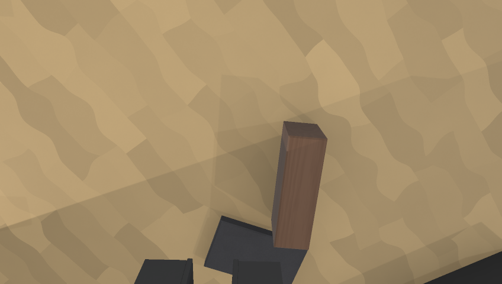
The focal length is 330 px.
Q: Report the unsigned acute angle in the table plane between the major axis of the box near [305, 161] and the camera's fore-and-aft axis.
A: 4°
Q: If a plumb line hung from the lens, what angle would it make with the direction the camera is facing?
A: 18°
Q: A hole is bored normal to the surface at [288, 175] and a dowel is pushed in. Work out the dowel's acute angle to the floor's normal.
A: 0°
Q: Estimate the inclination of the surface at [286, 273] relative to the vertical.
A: 90°
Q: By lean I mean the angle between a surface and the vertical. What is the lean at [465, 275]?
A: 0°
